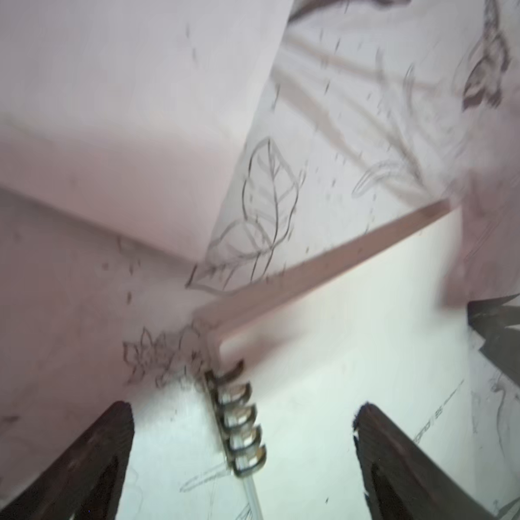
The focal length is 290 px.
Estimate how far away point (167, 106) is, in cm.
9.4
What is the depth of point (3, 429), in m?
0.085
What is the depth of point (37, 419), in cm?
8.9
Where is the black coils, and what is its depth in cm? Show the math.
Position in the image: (239, 427)
Endpoints: (225, 372), (252, 474)
Apparent size = sqrt((252 - 225)^2 + (474 - 372)^2) = 106 px
Actual size: about 4.6 cm
Distance from the camera = focal length * actual size / apparent size = 290 * 4.6 / 106 = 12.6 cm
